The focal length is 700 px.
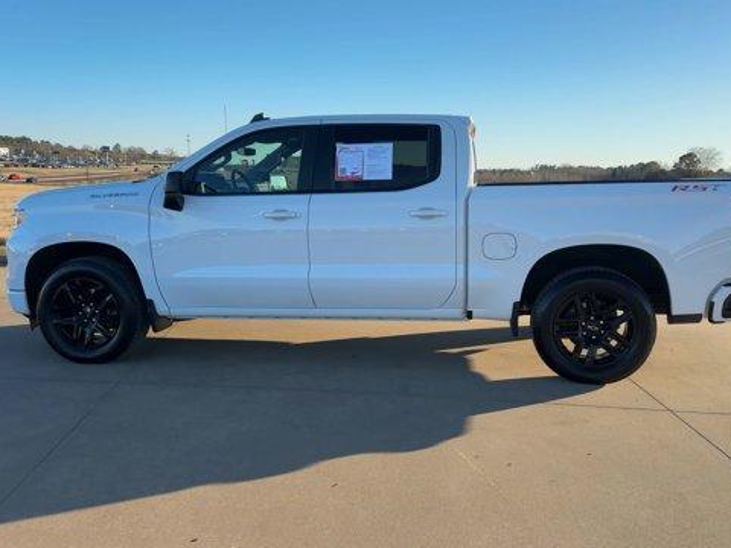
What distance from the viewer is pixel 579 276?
16.7 ft

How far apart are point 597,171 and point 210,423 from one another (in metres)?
6.29

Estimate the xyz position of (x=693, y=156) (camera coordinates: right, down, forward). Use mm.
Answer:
(5987, -2155, 12552)

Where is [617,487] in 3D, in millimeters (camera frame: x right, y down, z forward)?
(1288, 1094, 3536)

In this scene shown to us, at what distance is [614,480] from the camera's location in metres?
3.62

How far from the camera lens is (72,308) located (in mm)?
5913

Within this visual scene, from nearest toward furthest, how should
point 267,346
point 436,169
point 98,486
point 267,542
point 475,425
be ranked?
1. point 267,542
2. point 98,486
3. point 475,425
4. point 436,169
5. point 267,346

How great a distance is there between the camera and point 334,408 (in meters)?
4.72

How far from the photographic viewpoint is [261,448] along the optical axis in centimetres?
408

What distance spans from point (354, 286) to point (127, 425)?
1885mm

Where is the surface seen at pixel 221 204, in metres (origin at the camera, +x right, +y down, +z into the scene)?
(-1.12, -0.54, 5.57)

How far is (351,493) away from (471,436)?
1.02 metres

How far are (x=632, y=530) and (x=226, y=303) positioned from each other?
3.55 meters

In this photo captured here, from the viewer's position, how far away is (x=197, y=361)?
19.4ft

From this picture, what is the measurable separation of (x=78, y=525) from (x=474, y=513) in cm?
180

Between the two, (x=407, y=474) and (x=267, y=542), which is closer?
(x=267, y=542)

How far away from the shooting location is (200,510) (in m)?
3.37

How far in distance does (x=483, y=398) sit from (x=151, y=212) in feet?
9.73

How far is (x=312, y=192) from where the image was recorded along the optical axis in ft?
17.9

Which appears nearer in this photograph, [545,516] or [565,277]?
[545,516]

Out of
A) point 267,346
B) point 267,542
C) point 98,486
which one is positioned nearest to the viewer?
point 267,542

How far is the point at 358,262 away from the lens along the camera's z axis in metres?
5.39

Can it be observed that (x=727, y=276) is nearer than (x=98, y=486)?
No
